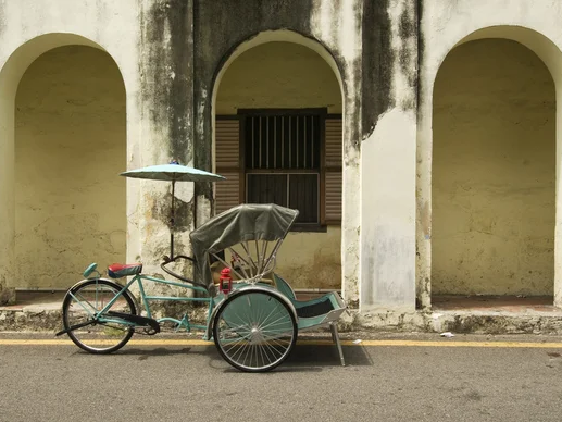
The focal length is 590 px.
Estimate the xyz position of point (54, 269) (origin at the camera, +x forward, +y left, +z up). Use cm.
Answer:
(940, 356, -92)

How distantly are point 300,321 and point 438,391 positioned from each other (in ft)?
4.96

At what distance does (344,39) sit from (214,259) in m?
3.08

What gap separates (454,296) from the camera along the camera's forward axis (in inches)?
349

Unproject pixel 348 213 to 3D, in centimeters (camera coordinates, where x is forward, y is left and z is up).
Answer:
(730, -83, -3)

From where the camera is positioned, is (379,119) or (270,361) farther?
(379,119)

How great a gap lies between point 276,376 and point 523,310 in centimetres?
366

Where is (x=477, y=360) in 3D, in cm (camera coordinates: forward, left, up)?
(605, -201, -153)

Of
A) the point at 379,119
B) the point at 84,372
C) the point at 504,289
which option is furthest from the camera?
the point at 504,289

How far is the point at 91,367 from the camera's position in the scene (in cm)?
586

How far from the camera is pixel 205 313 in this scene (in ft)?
24.0

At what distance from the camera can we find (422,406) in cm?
477

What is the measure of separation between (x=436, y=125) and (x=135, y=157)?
4560 mm

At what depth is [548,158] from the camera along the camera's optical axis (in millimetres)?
9006

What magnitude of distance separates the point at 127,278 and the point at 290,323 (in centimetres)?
264

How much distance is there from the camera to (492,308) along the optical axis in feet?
25.2

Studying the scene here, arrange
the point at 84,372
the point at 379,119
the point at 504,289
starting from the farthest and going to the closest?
the point at 504,289 > the point at 379,119 > the point at 84,372

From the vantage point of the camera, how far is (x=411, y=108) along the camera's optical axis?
7.18 m

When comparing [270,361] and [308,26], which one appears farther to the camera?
[308,26]

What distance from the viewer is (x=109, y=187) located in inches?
369

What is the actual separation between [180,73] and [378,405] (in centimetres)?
459

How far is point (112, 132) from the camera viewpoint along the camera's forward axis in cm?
932
